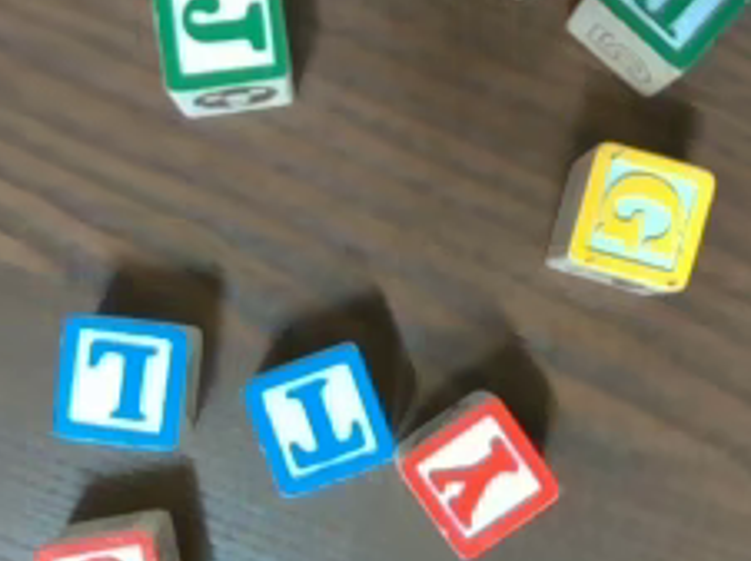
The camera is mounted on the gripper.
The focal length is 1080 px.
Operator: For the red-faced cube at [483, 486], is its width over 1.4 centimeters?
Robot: yep
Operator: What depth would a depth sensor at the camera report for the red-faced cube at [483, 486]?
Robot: Around 26.4 centimeters.
